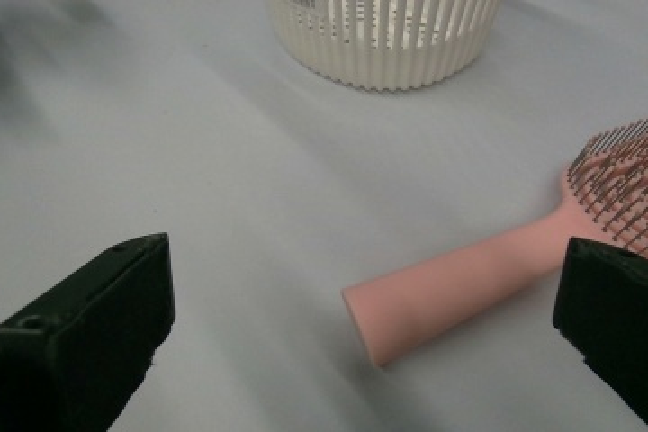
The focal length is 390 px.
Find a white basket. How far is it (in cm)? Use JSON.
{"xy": [378, 44], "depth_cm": 20.3}
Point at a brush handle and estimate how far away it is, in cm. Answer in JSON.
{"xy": [414, 301], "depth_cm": 14.2}
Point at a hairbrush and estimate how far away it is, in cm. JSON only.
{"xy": [632, 182], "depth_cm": 17.5}
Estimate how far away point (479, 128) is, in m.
0.21
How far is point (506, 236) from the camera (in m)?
0.16
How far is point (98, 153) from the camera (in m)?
0.23
